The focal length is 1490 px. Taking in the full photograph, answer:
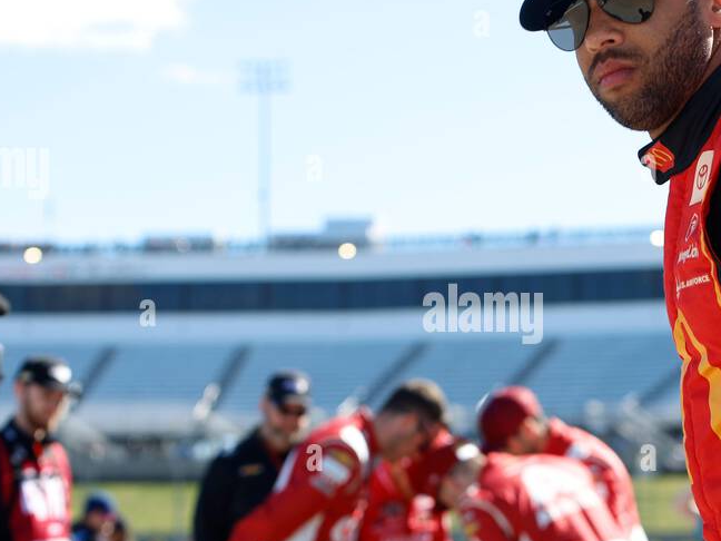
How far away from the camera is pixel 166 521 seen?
33.4 m

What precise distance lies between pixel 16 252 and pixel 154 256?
578cm

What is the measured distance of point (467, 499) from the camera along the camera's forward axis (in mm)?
5880

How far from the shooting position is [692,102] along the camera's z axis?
239 cm

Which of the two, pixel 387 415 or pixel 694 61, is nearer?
pixel 694 61

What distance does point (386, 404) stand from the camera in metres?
6.69

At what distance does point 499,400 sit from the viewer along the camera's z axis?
6713 mm

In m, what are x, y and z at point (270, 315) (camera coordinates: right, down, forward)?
(-3.34, 1.70, 56.31)

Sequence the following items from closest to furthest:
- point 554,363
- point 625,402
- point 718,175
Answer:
point 718,175 → point 625,402 → point 554,363

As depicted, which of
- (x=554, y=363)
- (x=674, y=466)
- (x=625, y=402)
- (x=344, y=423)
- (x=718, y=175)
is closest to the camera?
(x=718, y=175)

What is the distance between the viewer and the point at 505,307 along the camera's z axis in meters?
53.6

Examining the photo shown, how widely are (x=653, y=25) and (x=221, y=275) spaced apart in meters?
55.0

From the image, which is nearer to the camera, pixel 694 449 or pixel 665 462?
pixel 694 449

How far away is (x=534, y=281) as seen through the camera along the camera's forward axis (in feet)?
176

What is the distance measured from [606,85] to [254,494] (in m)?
4.40

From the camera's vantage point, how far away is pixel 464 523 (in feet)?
19.4

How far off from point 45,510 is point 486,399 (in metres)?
2.10

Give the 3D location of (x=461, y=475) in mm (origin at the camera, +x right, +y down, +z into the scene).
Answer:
(435, 889, 6411)

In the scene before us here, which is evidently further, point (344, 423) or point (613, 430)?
point (613, 430)

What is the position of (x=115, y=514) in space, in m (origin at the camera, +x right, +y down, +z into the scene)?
(-1.85, 1.84, 11.31)

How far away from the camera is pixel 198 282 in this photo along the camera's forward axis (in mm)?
57281

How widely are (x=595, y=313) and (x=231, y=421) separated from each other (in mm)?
13960

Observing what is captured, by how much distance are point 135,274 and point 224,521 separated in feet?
171
